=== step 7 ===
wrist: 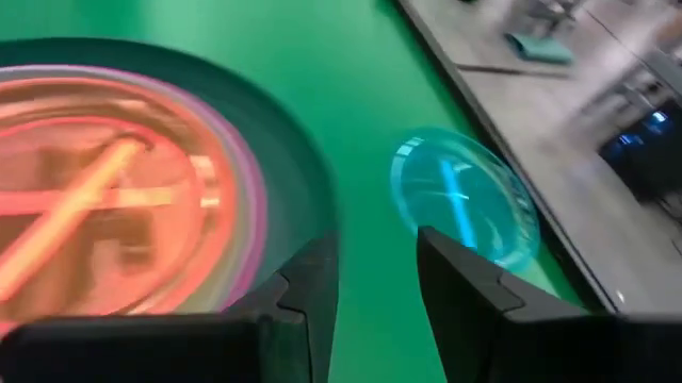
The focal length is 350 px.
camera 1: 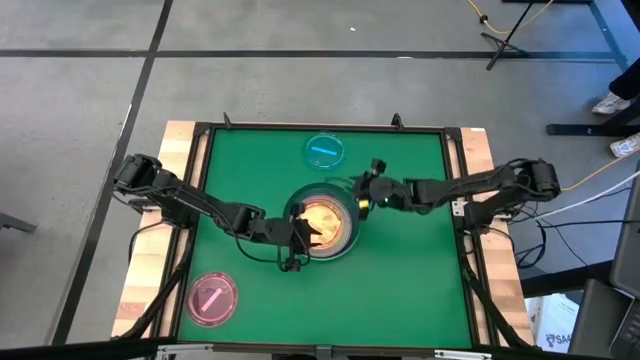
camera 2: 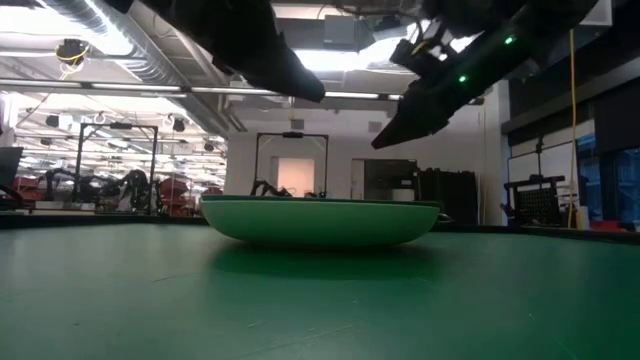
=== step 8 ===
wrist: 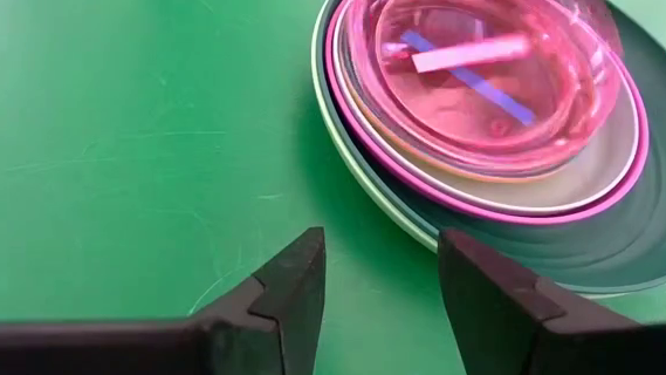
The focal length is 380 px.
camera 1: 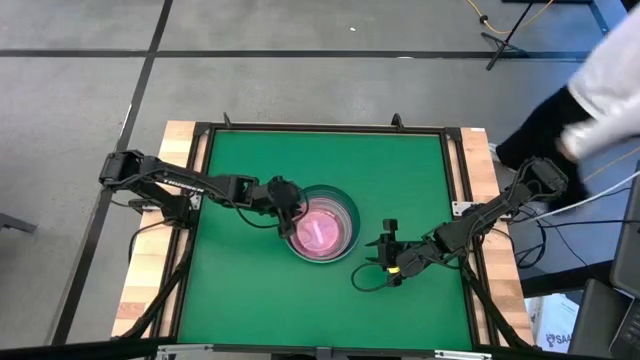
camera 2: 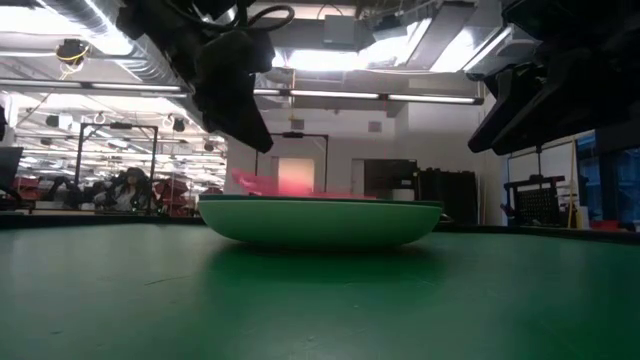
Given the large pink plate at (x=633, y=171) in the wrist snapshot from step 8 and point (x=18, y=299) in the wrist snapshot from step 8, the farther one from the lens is the large pink plate at (x=633, y=171) in the wrist snapshot from step 8.
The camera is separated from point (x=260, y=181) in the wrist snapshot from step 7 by 19.4 cm.
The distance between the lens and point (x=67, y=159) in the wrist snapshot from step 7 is 17.3 cm.
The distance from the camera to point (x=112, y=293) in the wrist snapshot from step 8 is 15.8 cm.
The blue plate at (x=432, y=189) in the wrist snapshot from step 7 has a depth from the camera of 31.9 cm.
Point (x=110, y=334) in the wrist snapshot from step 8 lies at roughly 3.7 cm from the camera.
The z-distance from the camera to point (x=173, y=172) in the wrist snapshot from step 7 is 18.3 cm.
